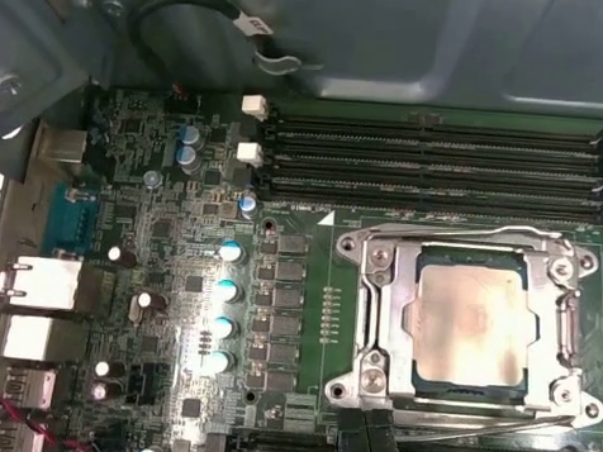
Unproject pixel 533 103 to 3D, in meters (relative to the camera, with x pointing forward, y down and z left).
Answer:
(0.203, -0.051, -0.096)

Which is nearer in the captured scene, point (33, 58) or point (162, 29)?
point (33, 58)

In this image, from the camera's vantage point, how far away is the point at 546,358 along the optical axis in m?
0.176

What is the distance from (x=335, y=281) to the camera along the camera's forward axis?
195 millimetres

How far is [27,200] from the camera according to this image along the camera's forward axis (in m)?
0.183

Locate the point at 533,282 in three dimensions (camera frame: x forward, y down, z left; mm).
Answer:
(183, 21, -87)

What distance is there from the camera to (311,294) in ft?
0.637

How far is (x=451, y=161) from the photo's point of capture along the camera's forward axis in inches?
7.94

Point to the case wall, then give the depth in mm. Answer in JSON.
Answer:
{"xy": [436, 17], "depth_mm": 164}

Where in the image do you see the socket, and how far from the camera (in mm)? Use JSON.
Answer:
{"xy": [570, 329], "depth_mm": 178}

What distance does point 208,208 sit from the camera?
0.205 m

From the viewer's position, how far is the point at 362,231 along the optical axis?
0.652 ft

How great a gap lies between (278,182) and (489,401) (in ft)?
0.379

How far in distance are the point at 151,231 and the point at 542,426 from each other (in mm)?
166

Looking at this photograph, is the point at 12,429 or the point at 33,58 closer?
the point at 33,58

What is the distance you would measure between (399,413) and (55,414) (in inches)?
4.85

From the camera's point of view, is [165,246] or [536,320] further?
[165,246]

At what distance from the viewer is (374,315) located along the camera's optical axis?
0.611 ft

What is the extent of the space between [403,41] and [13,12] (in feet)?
0.394
